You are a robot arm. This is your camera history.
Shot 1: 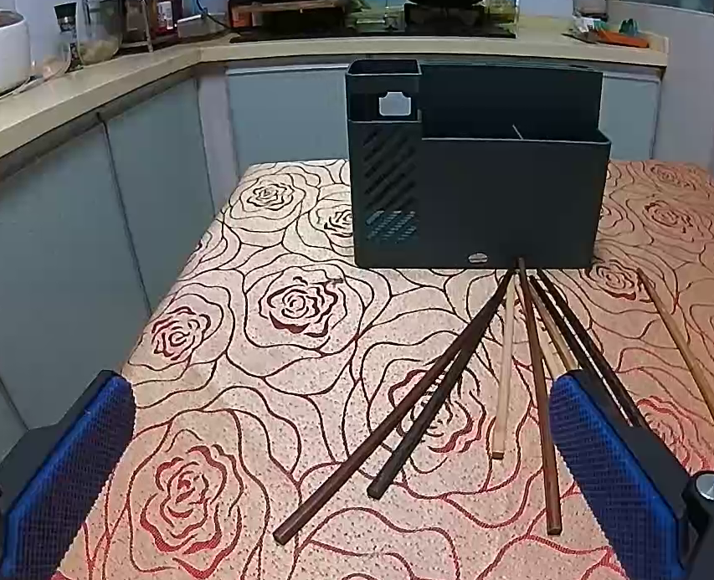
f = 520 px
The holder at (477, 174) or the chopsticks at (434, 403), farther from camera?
holder
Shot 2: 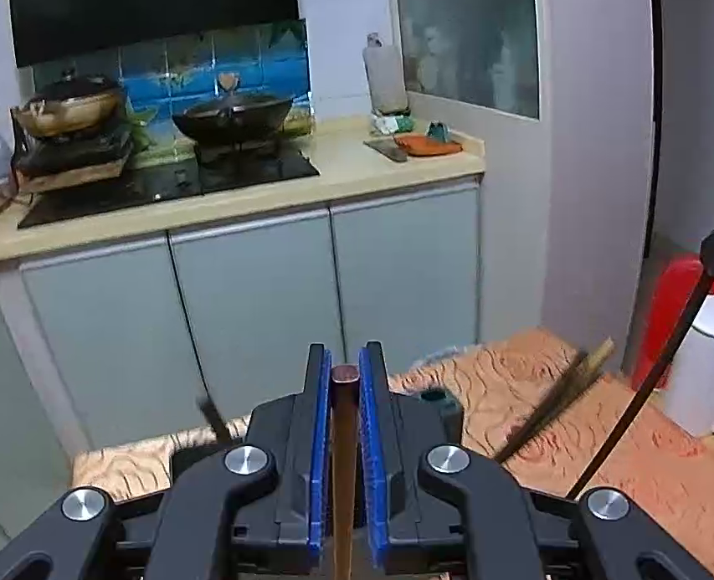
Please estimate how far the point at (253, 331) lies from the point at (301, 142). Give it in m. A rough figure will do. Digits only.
0.62
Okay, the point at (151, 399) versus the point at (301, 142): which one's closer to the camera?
point at (151, 399)
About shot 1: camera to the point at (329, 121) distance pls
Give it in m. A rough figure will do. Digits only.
1.23
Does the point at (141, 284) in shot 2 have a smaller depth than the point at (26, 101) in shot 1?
No.
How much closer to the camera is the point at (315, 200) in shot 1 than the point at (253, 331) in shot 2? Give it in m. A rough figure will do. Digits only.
0.66
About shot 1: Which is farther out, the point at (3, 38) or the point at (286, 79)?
point at (286, 79)
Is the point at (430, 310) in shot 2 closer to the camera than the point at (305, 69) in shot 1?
No.
